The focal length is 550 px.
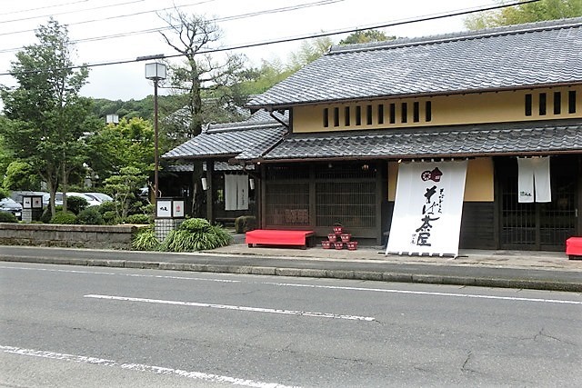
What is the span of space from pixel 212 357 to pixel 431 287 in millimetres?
6168

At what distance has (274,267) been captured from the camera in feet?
43.9

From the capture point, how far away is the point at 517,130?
15438 mm

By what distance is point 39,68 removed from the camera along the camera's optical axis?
23906mm

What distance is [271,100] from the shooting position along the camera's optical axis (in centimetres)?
1836

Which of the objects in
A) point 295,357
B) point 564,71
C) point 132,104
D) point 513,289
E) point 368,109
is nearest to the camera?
point 295,357

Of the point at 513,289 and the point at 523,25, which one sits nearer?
the point at 513,289

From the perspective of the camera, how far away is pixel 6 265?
15.7 metres

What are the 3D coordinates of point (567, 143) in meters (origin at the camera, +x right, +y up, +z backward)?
(6.92, 1.27, -13.86)

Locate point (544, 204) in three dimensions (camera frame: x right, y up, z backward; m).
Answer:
(6.95, -0.30, -15.22)

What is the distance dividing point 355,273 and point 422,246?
3535 mm

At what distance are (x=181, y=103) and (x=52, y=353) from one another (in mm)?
25295

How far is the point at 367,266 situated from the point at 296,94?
7509mm

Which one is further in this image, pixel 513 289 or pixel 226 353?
pixel 513 289

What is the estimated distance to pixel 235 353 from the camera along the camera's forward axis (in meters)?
6.30

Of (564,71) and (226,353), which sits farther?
(564,71)

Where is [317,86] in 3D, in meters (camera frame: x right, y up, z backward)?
(0.92, 3.67, -18.95)

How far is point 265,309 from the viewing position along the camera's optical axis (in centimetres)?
881

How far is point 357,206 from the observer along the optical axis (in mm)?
17094

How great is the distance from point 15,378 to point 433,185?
488 inches

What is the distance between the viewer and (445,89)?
618 inches

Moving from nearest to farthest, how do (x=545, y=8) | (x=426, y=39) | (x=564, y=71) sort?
1. (x=564, y=71)
2. (x=426, y=39)
3. (x=545, y=8)

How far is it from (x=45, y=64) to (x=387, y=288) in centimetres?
1966
